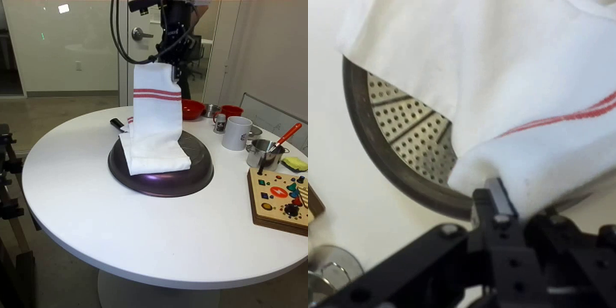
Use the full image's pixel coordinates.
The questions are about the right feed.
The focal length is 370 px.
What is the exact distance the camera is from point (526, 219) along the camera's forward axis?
144 mm

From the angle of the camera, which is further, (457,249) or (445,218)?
(445,218)

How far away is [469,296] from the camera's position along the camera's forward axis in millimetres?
449

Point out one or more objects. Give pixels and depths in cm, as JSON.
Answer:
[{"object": "perforated metal disc", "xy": [412, 129], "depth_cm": 35.5}]

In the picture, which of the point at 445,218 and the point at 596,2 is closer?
the point at 596,2

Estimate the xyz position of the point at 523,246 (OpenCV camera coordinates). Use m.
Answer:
(0.018, 0.028, 0.110)

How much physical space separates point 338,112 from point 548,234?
1.169 feet

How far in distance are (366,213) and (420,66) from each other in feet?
0.672

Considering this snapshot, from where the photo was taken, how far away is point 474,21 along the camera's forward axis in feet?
0.992

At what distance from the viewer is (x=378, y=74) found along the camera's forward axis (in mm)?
349

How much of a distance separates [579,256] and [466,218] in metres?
0.267

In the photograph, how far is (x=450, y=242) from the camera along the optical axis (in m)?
0.115

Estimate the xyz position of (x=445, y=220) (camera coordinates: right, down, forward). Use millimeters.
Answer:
(-21, 79, 434)

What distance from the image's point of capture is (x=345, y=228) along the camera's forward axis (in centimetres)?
45.7

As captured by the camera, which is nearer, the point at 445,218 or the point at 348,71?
the point at 348,71

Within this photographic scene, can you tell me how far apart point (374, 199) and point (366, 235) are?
0.165 ft

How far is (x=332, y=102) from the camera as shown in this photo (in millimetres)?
425

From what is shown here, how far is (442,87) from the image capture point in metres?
0.338
